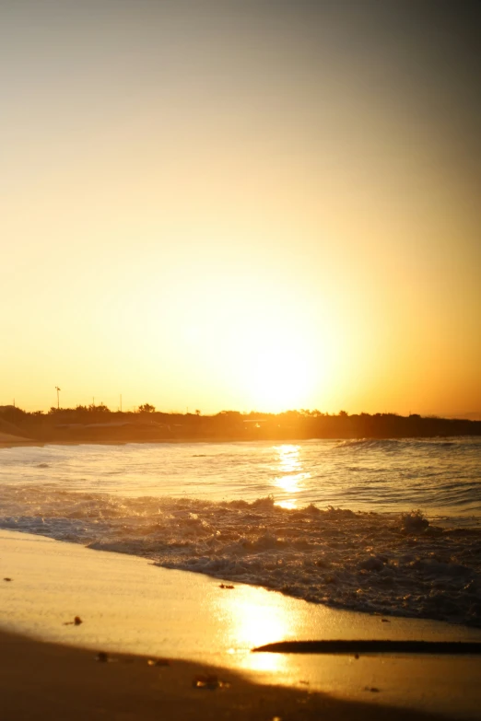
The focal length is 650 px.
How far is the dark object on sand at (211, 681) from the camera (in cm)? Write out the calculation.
Endpoints: (192, 681), (229, 684)
True size ≈ 22.9 cm
Size in pixels = √((229 - 192)² + (684 - 681)²) = 37 px
Distance = focal length × true size / size in pixels = 650 × 22.9 / 37 = 402.3 cm
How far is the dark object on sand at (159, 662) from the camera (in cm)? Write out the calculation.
Endpoints: (147, 662), (170, 663)
True size ≈ 15.7 cm
Size in pixels = √((170 - 147)² + (663 - 662)²) = 23 px
Distance = focal length × true size / size in pixels = 650 × 15.7 / 23 = 443.7 cm
